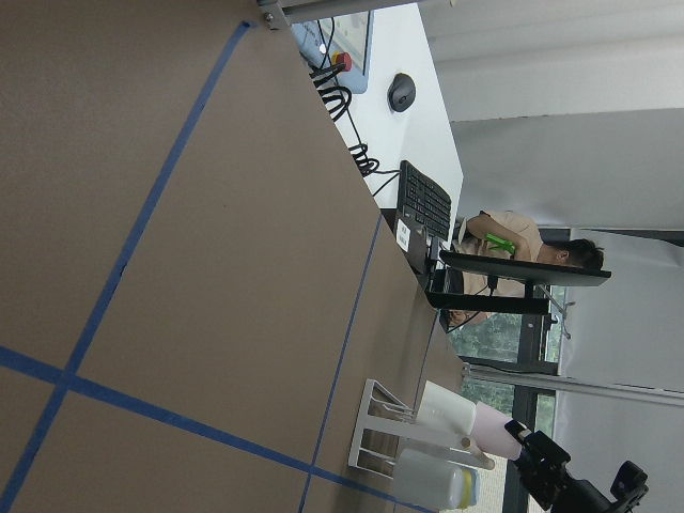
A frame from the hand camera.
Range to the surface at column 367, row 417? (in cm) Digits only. 75.8
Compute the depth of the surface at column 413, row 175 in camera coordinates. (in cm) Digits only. 121.5
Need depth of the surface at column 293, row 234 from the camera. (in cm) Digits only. 56.5
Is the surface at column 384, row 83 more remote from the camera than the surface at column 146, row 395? Yes.
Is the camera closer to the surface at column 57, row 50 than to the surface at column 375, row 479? Yes.
